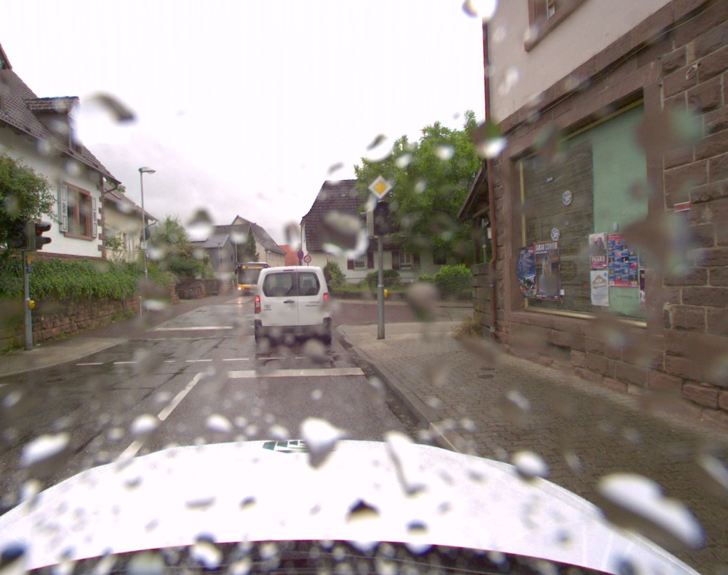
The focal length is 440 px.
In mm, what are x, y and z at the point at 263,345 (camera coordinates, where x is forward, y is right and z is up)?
(9458, -2275, -1269)

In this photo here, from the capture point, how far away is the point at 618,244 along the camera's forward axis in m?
5.52

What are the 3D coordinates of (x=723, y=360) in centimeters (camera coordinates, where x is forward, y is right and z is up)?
(417, 288, -58)

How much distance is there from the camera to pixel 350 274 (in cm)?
3448

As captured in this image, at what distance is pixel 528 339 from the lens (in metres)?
7.03

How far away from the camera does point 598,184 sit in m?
5.87

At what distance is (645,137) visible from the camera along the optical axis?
15.8 feet

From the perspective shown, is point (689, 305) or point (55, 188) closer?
point (689, 305)

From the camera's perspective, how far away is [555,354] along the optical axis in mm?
6569

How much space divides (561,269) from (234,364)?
5.30m

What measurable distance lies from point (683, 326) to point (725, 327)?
39cm

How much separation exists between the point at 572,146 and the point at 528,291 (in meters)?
2.23

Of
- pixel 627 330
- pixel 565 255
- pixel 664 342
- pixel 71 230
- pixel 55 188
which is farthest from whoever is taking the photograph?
pixel 71 230

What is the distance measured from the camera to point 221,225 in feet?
211

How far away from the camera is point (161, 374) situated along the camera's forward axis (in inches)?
268

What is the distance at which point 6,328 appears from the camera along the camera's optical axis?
874 cm

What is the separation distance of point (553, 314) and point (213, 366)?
17.7 feet

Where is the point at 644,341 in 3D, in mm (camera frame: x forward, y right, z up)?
(4950, 2736, -530)

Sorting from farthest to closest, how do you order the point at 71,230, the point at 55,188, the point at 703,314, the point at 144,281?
1. the point at 144,281
2. the point at 71,230
3. the point at 55,188
4. the point at 703,314

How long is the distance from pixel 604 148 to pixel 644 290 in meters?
1.84

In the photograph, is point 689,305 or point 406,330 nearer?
point 689,305

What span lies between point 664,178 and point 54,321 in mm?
12912

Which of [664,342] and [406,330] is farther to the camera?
[406,330]
